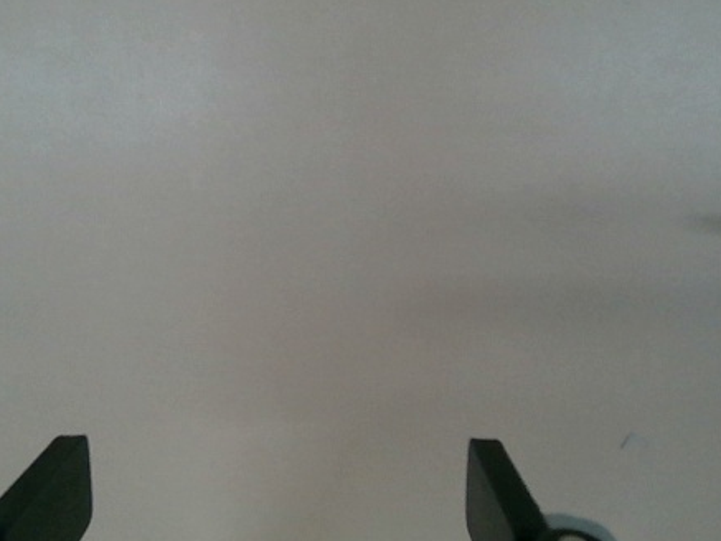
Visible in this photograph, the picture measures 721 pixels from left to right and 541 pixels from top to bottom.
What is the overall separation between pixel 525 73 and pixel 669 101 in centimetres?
13.3

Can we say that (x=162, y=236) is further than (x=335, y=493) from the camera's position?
No

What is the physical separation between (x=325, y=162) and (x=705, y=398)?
0.433 m

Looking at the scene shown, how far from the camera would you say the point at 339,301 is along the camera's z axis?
24.14 inches

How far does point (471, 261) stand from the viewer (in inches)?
24.02

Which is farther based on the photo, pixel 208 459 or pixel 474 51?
pixel 208 459

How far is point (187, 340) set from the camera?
0.615 m

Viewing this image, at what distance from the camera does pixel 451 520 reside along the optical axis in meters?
0.664

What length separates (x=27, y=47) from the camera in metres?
0.551

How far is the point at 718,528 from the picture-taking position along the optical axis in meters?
0.677

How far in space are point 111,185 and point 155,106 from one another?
0.086 m

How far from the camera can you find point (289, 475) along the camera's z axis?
648mm

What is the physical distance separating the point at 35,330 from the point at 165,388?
0.139 metres

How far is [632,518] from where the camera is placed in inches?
26.42

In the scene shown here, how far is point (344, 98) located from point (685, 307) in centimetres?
37.9

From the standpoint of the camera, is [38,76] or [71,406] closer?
[38,76]

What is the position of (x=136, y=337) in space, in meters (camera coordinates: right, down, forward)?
(-0.219, 0.065, 0.612)

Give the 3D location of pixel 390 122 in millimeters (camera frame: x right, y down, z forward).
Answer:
(26, -135, 580)

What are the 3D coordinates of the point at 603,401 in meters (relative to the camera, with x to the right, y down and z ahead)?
(0.235, 0.127, 0.644)

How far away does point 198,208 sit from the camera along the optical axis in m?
0.589

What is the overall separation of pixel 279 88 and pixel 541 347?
34.9 cm
